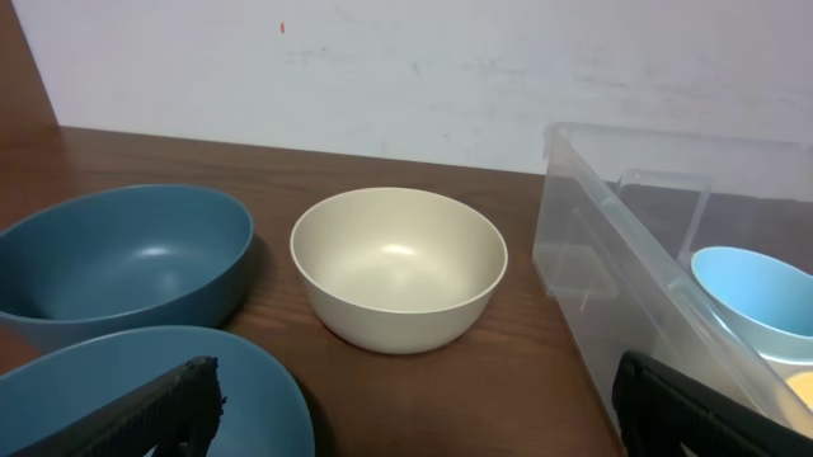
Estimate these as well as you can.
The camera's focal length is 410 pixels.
### Give me the side offset to the cream bowl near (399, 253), measured from the fingertips. A rough figure will do. Reply in plain English.
1cm left, more or less.

### how much further does the gripper need to advance to be level with the cream bowl
A rough figure will do. Reply in plain English.
Estimated 27cm.

